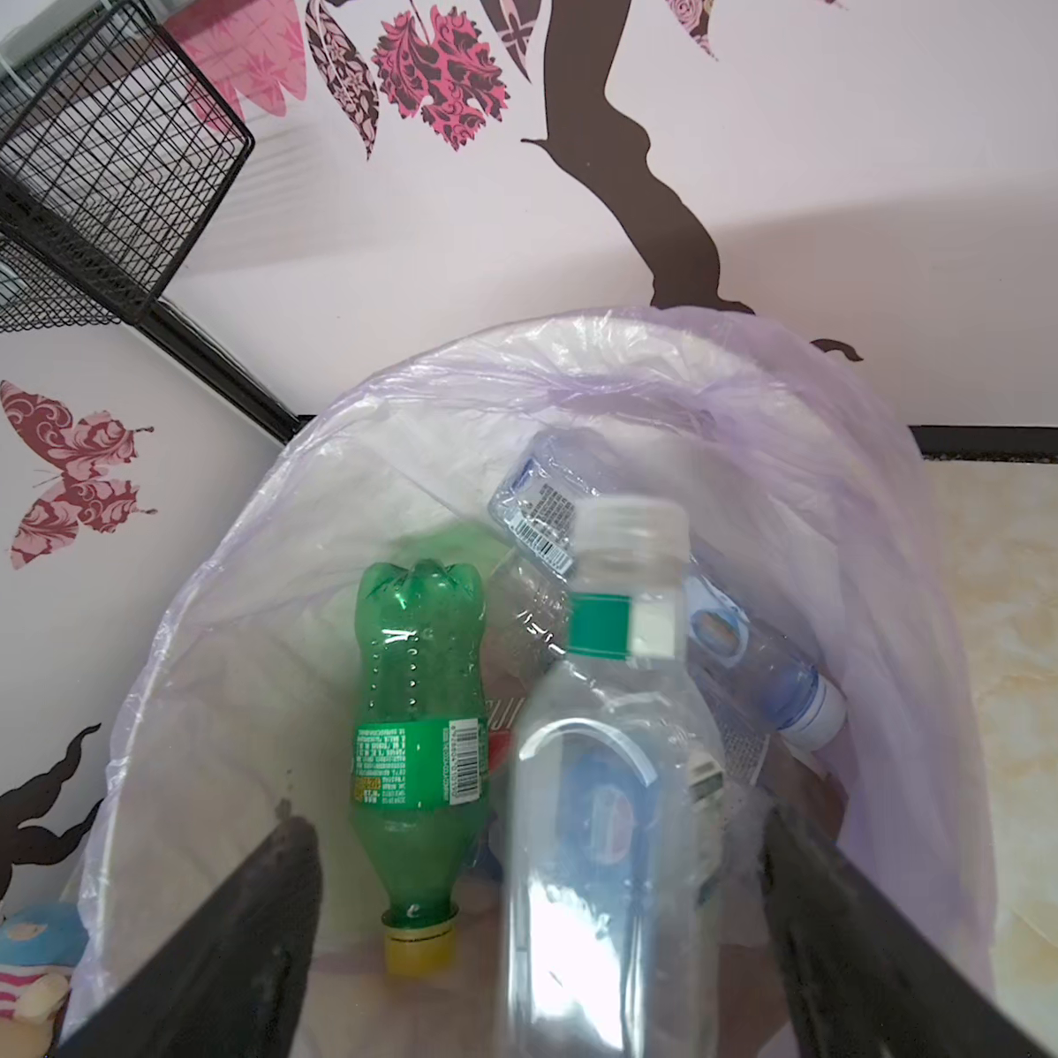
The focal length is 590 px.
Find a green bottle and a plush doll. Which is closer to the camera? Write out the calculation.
Green bottle: pixel (417, 795), depth ≈ 25.7 cm
Plush doll: pixel (11, 997), depth ≈ 49.0 cm
Comparison: 25.7 < 49.0
Answer: green bottle
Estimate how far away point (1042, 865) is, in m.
0.318
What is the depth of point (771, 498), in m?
0.192
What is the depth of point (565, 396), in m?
0.241
